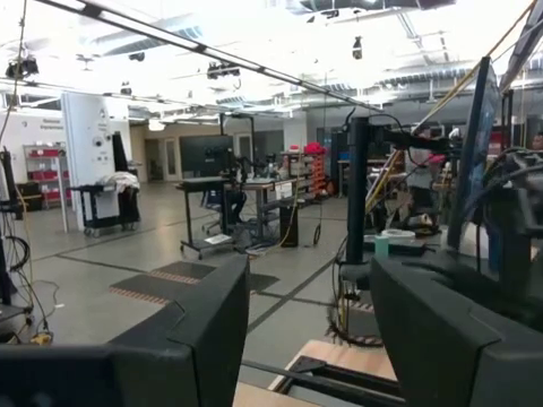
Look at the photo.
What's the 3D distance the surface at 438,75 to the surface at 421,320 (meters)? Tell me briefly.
Somewhere around 6.12 metres.

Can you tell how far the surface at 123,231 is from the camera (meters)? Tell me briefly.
The camera is 5.62 metres from the surface at 123,231.

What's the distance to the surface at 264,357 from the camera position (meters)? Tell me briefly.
Maybe 2.29 metres.

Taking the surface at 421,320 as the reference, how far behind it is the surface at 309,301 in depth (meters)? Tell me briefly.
2.99 metres farther.

